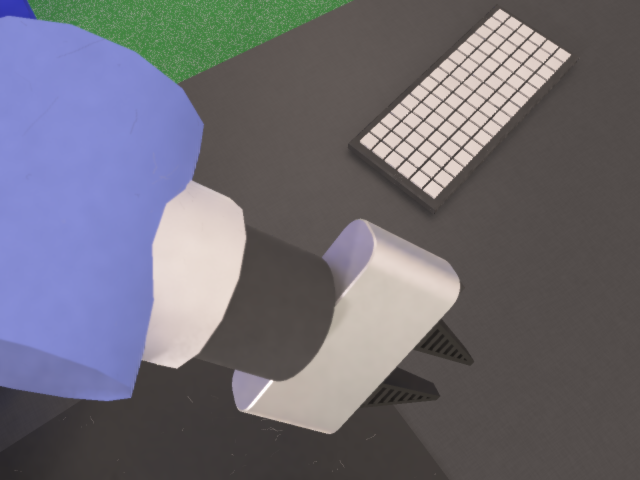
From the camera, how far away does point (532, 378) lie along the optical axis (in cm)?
66.0

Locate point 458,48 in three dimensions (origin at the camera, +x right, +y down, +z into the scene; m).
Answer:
(0.175, -0.242, 0.819)

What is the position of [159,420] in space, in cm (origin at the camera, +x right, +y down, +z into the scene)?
(-15.7, 17.6, 63.1)

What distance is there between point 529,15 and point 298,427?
61.8 centimetres

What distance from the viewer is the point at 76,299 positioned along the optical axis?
20.6 centimetres

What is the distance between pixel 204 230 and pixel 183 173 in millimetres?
25

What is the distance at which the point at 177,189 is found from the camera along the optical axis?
0.26m

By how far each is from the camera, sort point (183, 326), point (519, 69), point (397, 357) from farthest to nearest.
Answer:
1. point (519, 69)
2. point (397, 357)
3. point (183, 326)

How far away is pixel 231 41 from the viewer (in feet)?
5.49

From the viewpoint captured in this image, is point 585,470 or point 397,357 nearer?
point 397,357

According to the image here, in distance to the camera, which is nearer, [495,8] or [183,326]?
[183,326]

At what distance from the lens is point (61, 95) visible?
22.1 centimetres

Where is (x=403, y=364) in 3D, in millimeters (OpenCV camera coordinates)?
(86, 128, 663)

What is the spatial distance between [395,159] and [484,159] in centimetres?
10.8

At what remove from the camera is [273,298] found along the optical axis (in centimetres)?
27.6

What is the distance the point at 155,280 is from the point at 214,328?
3.3 cm

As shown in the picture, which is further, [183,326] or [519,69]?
[519,69]

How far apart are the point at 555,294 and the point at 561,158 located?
17.6 cm

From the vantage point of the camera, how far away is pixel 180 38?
5.484 feet

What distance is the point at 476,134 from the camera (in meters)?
0.77

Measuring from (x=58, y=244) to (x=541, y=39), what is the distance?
2.522ft

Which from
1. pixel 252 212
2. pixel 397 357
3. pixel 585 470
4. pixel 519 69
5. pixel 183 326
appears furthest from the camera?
pixel 519 69

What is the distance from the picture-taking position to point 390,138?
2.488 ft
